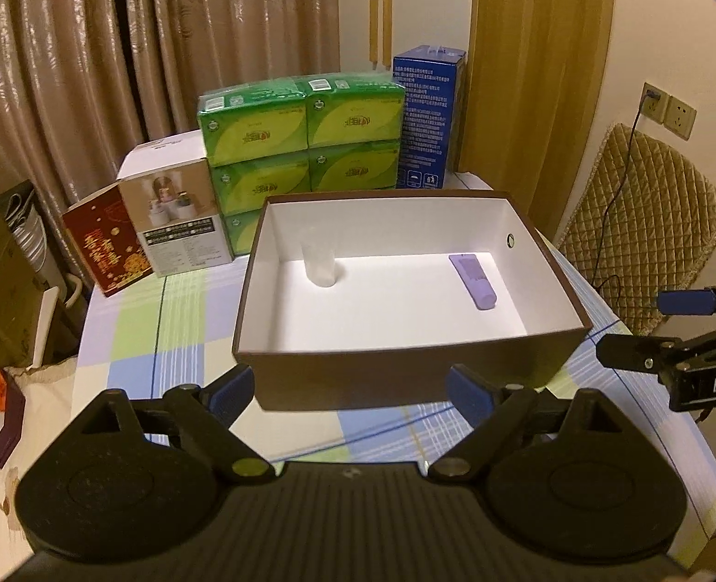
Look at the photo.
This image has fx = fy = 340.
Give me the depth of point <344, 334>.
a: 33in
b: 16in
c: 23in

b: 16in

Is point <390, 439> more in the foreground than point <63, 380>?
a: No
b: Yes

b: Yes

Give me the depth of point <311, 226>.
a: 18in
b: 4in
c: 8in

a: 18in

What distance separates point <311, 226> from point <390, 439>?
a: 11in
b: 24in

a: 11in

How distant is point <373, 62> from point <344, 334>?
a: 34in
b: 18in
c: 65in

a: 34in

From the camera, how far is point <378, 321>?
a: 31in
b: 17in
c: 9in
d: 57in

b: 17in

I need to know which is nearer the camera, point <373, 62> or point <165, 184>.
a: point <373, 62>
b: point <165, 184>

b: point <165, 184>

Please determine how far apart point <63, 380> and point <165, 184> are.
a: 12in
b: 38in
c: 17in
d: 26in

d: 26in

